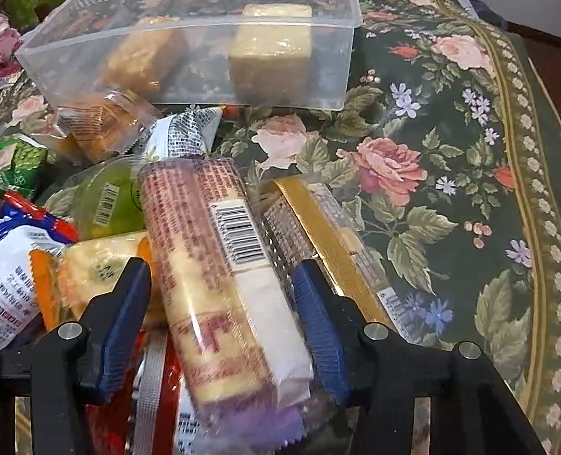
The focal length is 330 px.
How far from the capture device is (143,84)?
0.207m

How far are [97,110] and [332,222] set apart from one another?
148mm

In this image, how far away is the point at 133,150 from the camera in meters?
0.172

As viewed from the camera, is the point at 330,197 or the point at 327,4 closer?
the point at 330,197

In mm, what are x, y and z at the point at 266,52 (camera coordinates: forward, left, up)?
(176, 5, 102)

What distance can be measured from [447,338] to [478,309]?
23 mm

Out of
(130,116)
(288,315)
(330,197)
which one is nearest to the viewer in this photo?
(288,315)

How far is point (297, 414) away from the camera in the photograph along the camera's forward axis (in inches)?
3.70

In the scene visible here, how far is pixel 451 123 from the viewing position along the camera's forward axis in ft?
0.672

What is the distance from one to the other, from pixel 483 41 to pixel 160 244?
12.12 inches

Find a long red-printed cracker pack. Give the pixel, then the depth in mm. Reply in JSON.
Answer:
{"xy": [219, 266], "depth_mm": 112}

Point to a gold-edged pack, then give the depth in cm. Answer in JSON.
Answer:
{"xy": [332, 244], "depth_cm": 13.2}

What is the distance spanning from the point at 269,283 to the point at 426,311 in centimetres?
8.4

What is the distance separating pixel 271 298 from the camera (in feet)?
0.364

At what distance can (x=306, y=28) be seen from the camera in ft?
0.515

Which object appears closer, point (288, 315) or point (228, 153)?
point (288, 315)

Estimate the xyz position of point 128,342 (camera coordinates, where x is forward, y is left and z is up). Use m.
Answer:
(0.081, 0.040, -0.033)

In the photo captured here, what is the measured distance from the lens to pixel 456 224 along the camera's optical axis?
0.168 meters

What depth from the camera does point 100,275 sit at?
11.2 cm
